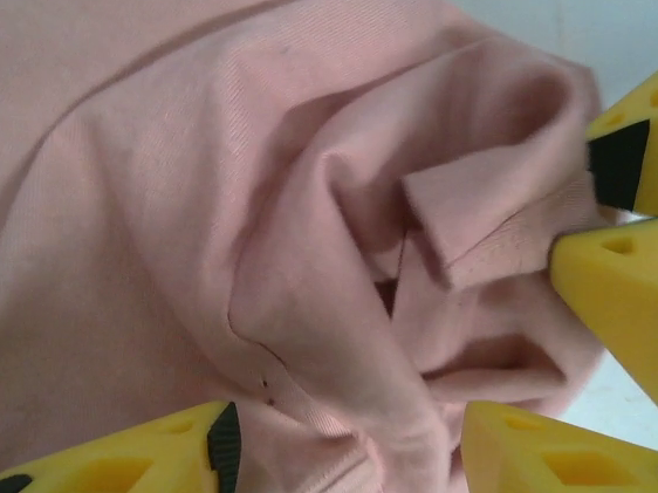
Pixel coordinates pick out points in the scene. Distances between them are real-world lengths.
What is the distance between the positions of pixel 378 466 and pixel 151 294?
0.260 ft

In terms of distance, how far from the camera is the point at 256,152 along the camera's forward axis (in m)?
0.115

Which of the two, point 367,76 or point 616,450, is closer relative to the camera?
point 616,450

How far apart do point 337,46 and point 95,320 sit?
9.8 centimetres

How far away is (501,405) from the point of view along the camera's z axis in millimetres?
86

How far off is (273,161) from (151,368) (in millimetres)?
65

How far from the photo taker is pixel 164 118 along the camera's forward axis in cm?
11.1

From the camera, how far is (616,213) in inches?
5.08

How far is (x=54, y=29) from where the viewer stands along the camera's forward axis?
111 mm

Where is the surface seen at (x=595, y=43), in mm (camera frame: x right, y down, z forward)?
(149, -113, 252)

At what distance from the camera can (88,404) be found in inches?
4.74

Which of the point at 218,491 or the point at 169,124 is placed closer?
the point at 218,491

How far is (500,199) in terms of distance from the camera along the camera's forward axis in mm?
102

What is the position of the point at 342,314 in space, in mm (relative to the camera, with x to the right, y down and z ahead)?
(3, 15, 103)

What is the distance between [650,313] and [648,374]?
0.015 meters

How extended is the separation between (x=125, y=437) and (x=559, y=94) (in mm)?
121

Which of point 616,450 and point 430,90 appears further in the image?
point 430,90

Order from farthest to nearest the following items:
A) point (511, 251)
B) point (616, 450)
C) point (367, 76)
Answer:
point (367, 76)
point (511, 251)
point (616, 450)

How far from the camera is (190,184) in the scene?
113 mm

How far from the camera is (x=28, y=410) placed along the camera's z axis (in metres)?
0.116

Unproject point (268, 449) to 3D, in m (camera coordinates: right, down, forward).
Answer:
(-0.016, 0.053, 0.121)

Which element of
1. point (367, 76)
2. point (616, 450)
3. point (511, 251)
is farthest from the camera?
point (367, 76)
